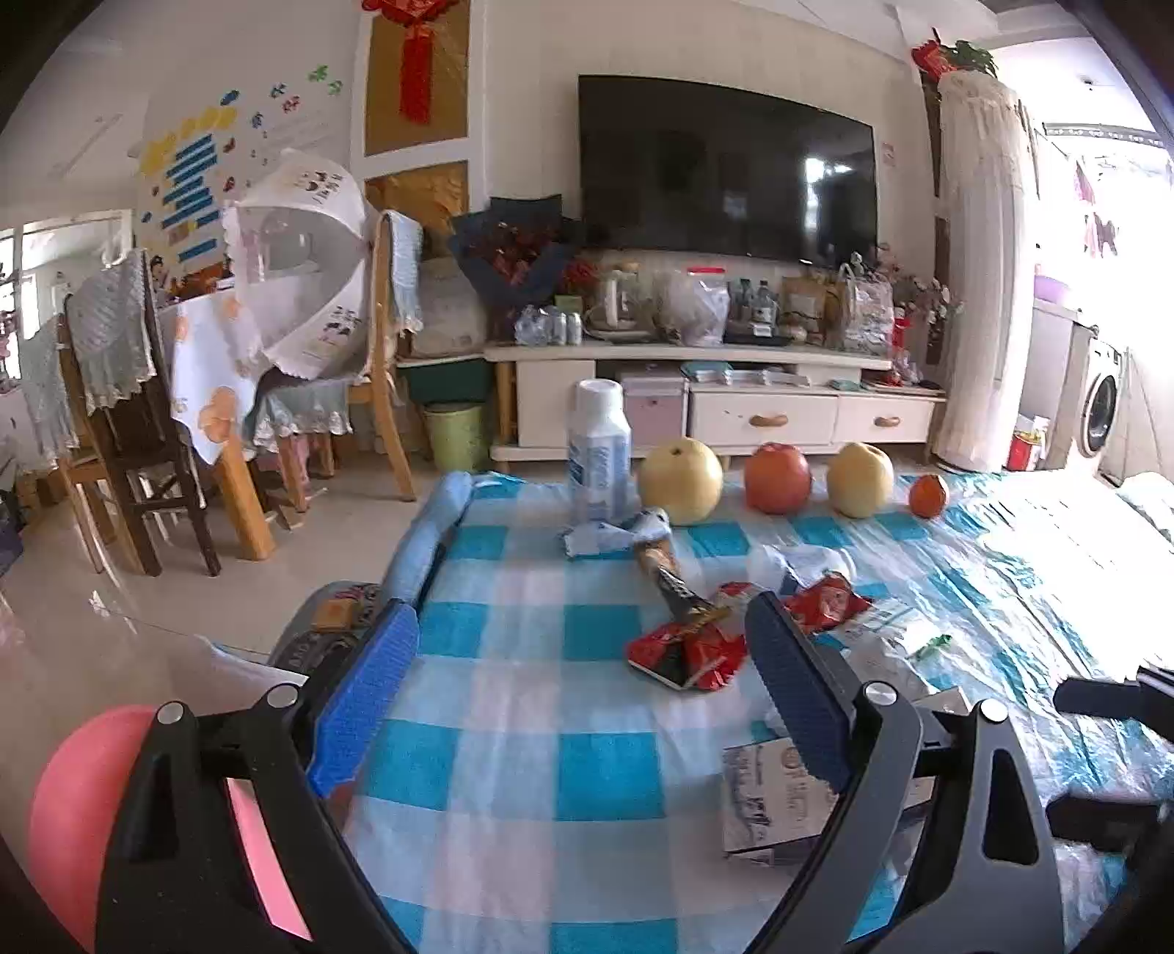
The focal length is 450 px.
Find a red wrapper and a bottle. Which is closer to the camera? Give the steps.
Red wrapper: pixel (829, 601), depth: about 27.7 cm
Bottle: pixel (601, 435), depth: about 37.8 cm
Compare the depths: 27.7 < 37.8
Answer: red wrapper
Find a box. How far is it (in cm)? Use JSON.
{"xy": [776, 809], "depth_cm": 14.5}
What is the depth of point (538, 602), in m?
0.332
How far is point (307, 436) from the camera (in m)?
1.538
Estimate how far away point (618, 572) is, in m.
0.364
